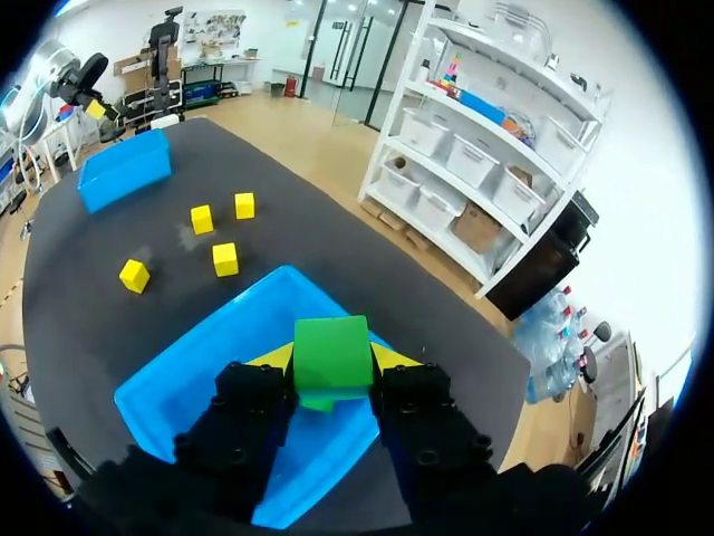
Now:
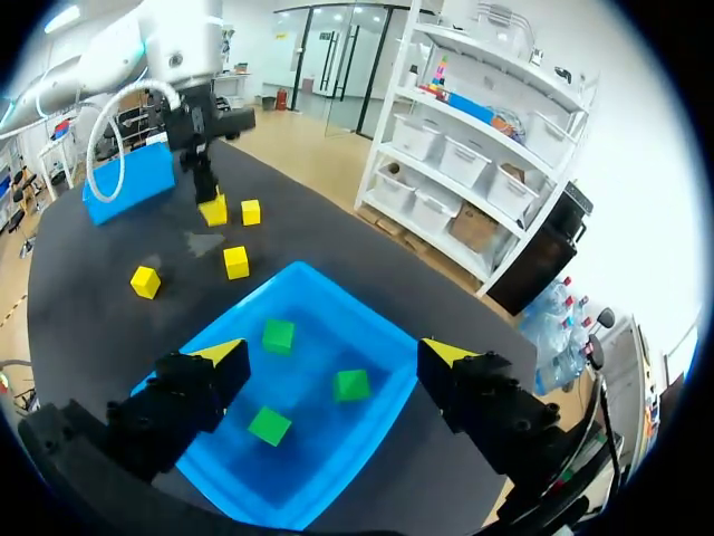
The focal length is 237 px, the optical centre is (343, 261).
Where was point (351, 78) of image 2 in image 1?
[362, 69]
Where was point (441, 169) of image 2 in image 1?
[447, 166]
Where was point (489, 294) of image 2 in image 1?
[487, 296]
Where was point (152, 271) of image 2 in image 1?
[141, 266]
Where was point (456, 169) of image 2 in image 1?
[463, 168]
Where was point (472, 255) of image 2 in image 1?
[473, 255]
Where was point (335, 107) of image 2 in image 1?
[344, 97]
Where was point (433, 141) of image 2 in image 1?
[441, 138]
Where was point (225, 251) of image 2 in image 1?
[215, 248]
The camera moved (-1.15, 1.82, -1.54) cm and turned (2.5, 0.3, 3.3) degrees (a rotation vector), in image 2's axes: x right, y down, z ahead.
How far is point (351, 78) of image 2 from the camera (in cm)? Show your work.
Match in image 1: (362, 69)
Lens distortion: too large to triangulate
Depth by eye ~ 250.4 cm
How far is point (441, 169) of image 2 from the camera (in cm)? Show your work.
Match in image 1: (447, 166)
Lens distortion: too large to triangulate
Depth by eye ~ 123.5 cm
